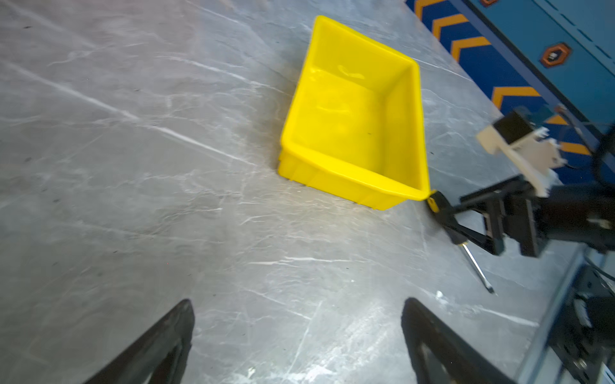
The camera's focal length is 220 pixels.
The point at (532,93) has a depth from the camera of 21 inches.
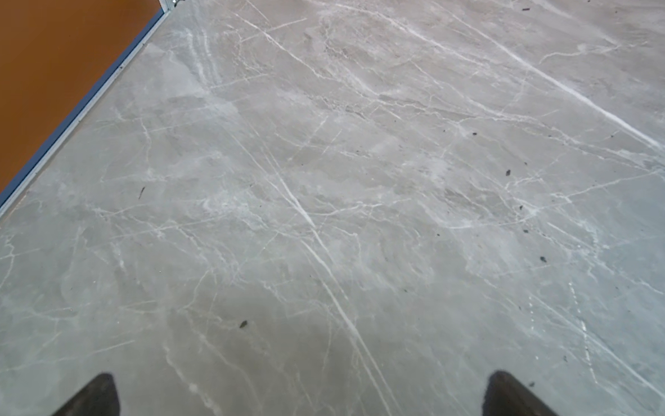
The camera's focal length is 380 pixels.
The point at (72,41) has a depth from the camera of 13 inches.
